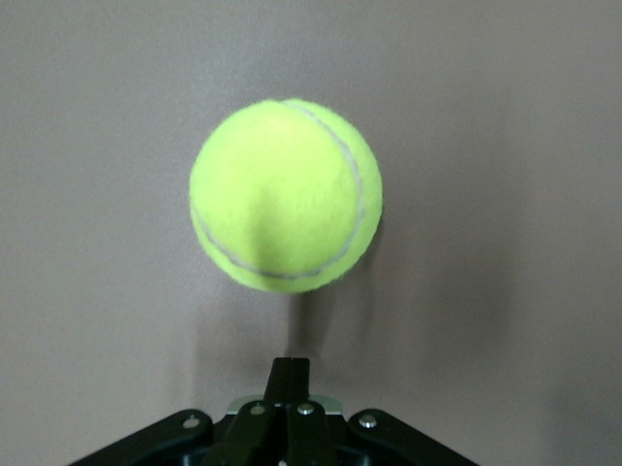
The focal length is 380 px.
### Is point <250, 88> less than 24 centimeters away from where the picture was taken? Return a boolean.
true

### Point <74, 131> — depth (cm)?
15.6

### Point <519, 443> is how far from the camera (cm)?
16.5

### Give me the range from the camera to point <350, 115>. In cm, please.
15.7

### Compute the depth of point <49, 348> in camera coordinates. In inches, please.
6.4

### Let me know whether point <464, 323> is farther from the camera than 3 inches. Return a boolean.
true

